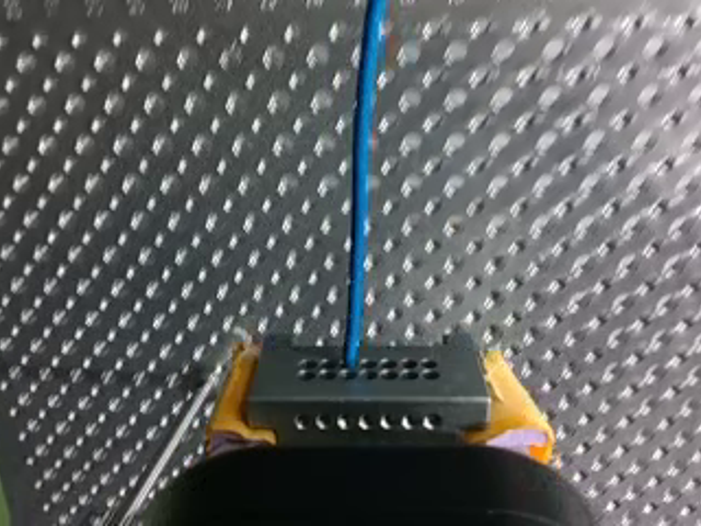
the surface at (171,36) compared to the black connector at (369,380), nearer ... the black connector at (369,380)
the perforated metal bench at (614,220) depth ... 30 cm
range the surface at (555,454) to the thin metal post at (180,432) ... 20 cm
